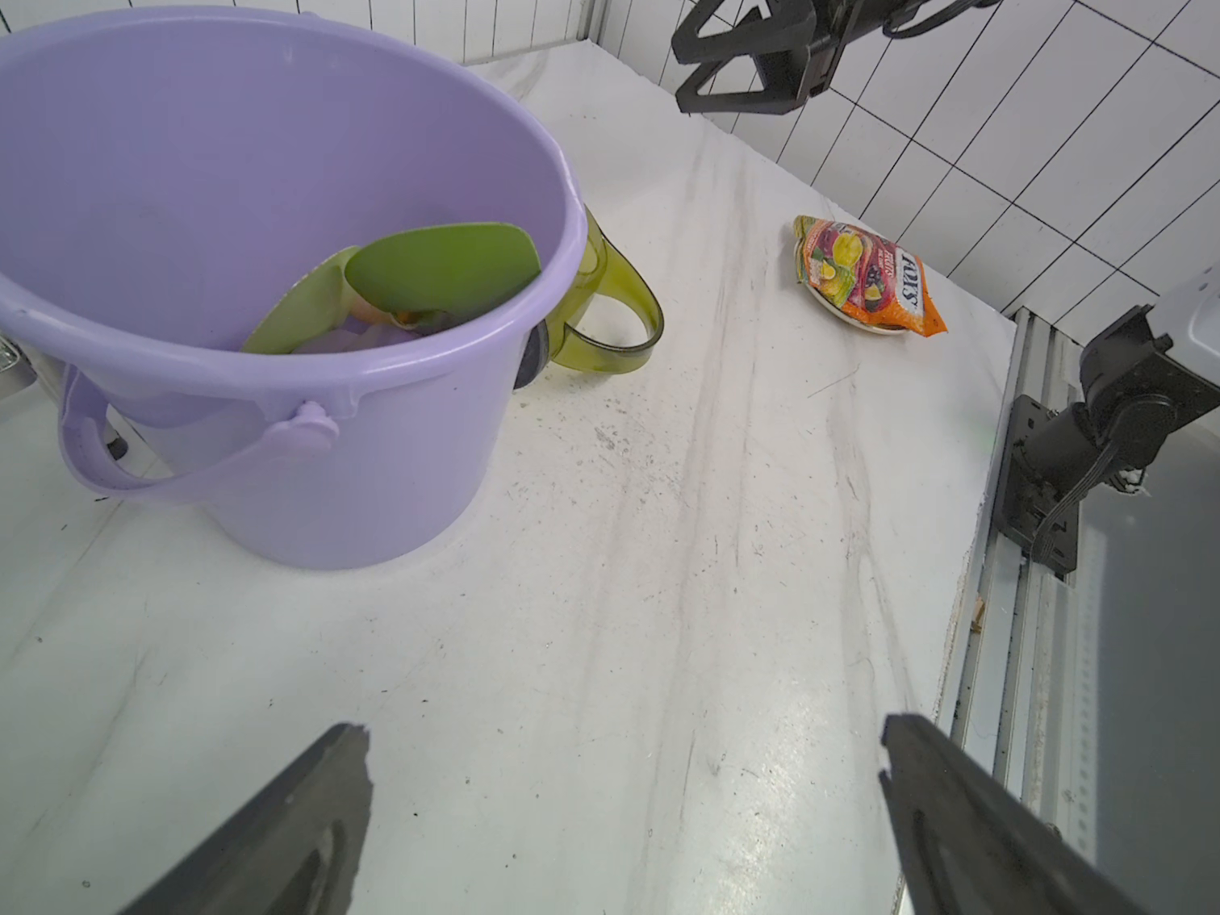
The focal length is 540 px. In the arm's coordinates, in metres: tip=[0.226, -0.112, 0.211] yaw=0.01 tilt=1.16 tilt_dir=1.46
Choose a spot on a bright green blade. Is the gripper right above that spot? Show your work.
Bright green blade: at (460, 267)
Going straight down, the gripper lands at: (487, 839)
Offset right in the image: about -0.048 m
Offset up in the image: about 0.159 m
Image right, in the arm's axes = (cos(yaw), sin(yaw)) = (cos(0.01), sin(0.01)) = (1.000, 0.010)
Image up, in the arm's axes = (-sin(yaw), cos(yaw)) = (-0.010, 1.000)
Move = offset right * image right + offset up * image up = -0.048 * (1.000, 0.010) + 0.159 * (-0.010, 1.000) = (-0.050, 0.159) m
New position = tip + move = (0.226, -0.112) + (-0.050, 0.159) = (0.176, 0.047) m
Length of the move = sqrt((-0.050)^2 + 0.159^2) = 0.167 m
Lined up (within 0.02 m)? 0.167 >= 0.02, so no
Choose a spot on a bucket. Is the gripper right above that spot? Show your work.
Bucket: at (137, 163)
Going straight down, the gripper lands at: (487, 839)
Offset right in the image: about -0.179 m
Offset up in the image: about 0.194 m
Image right, in the arm's axes = (cos(yaw), sin(yaw)) = (cos(0.01), sin(0.01)) = (1.000, 0.010)
Image up, in the arm's axes = (-sin(yaw), cos(yaw)) = (-0.010, 1.000)
Move = offset right * image right + offset up * image up = -0.179 * (1.000, 0.010) + 0.194 * (-0.010, 1.000) = (-0.181, 0.192) m
New position = tip + move = (0.226, -0.112) + (-0.181, 0.192) = (0.045, 0.080) m
Length of the move = sqrt((-0.181)^2 + 0.192^2) = 0.264 m
Lined up (within 0.02 m)? 0.264 >= 0.02, so no
